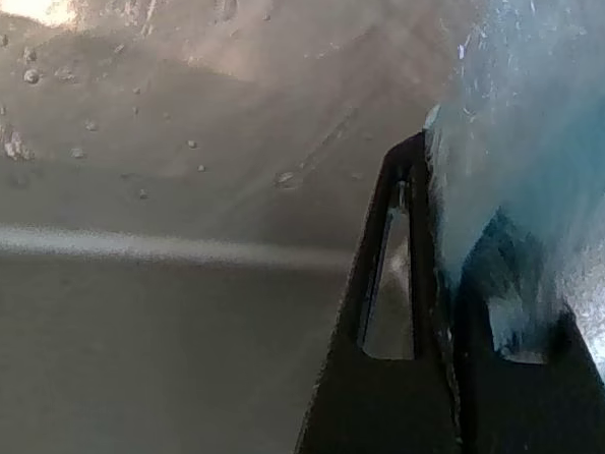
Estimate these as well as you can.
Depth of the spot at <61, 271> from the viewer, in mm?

about 346mm

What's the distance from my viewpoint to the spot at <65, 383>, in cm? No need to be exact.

about 30cm

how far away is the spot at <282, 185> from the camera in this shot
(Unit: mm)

about 390mm

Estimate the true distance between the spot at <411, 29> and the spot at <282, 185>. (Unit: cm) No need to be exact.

about 12cm

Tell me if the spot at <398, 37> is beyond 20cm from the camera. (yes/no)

yes

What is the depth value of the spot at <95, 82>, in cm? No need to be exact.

about 29cm

